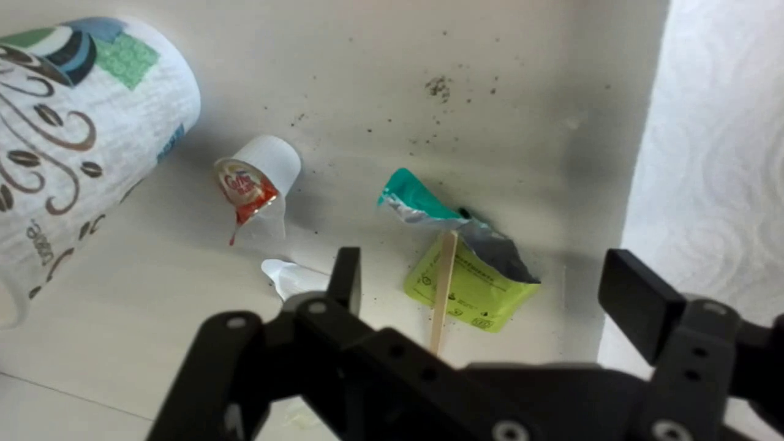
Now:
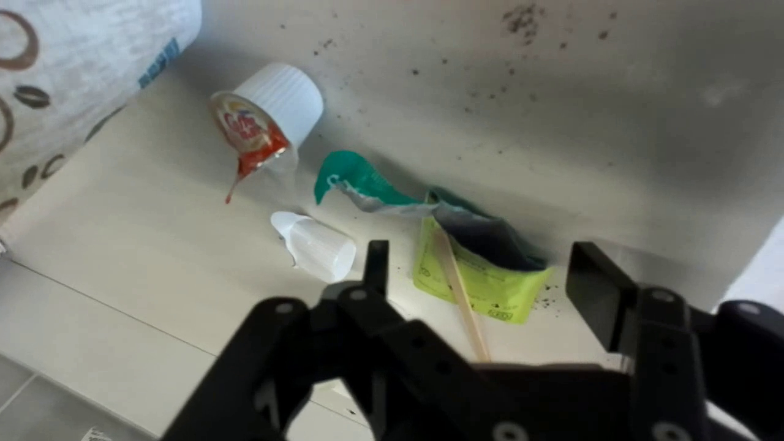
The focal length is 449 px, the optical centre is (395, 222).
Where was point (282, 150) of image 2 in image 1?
[273, 198]
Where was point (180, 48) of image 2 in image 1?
[185, 131]
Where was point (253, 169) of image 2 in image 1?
[251, 216]
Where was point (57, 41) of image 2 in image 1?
[107, 129]
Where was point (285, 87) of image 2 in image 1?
[272, 150]
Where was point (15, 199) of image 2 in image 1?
[72, 249]
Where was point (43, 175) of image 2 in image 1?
[91, 231]
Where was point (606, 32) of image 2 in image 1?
[494, 89]
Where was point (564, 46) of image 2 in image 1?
[469, 101]
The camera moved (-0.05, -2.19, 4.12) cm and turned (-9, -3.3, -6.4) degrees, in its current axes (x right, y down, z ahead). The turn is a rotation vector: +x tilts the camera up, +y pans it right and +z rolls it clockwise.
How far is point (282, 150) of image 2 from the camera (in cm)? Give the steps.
Same point in image 1: (273, 198)
Lens distortion: small
Corrected for the turn = (273, 198) rotated by (9, 3.3, 6.4) degrees = (305, 115)
Disparity in y = 115 − 150 = -35 px
Pixels from centre = 115 − 222 = -107 px
Depth = (focal length × move down − pixels from centre × move ahead) ÷ disparity = (449 × (-2.19) − (-107) × 4.12) ÷ (-35) = (-983.31 − (-440.84)) ÷ (-35) = -542.47 ÷ (-35) = 15.5 cm
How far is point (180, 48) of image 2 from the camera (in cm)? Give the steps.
Same point in image 1: (185, 131)
Lens distortion: small
Corrected for the turn = (185, 131) rotated by (9, 3.3, 6.4) degrees = (222, 35)
Disparity in x = 222 − 180 = 42 px
Pixels from centre = 222 − 395 = -173 px
Depth = (focal length × move right − pixels from centre × move ahead) ÷ disparity = (449 × (-0.05) − (-173) × 4.12) ÷ 42 = (-22.45 − (-712.76)) ÷ 42 = 690.31 ÷ 42 = 16.4 cm
